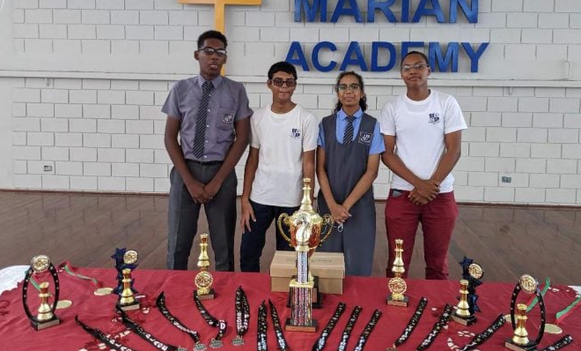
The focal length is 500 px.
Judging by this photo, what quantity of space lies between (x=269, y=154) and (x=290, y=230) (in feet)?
3.75

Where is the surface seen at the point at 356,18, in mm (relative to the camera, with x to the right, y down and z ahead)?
(747, -1765, 5596)

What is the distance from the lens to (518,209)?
5636 millimetres

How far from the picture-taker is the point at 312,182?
2.45 meters

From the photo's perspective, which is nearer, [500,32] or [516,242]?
[516,242]

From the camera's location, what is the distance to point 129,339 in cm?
128

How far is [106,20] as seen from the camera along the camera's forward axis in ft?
19.4

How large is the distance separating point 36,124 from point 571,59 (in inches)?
249

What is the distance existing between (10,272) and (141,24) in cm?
466

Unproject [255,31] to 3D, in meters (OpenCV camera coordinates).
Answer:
(-0.40, -1.66, 5.79)

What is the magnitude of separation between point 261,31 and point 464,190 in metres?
3.00

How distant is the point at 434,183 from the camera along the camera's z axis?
2.38 meters

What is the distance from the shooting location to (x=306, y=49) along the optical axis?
576cm

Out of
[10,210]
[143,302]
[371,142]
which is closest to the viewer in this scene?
[143,302]

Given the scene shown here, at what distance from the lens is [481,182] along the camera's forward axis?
229 inches

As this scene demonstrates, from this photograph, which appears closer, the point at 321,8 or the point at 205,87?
the point at 205,87

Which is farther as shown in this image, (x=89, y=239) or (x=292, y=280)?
(x=89, y=239)

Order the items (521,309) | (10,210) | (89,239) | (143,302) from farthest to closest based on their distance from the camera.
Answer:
1. (10,210)
2. (89,239)
3. (143,302)
4. (521,309)

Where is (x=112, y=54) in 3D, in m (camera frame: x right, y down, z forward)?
(-2.09, -1.42, 5.95)

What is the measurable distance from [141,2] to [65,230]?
2.86 metres

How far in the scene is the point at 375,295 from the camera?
5.16 ft

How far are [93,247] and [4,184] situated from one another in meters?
3.15

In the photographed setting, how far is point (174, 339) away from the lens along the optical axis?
1278mm
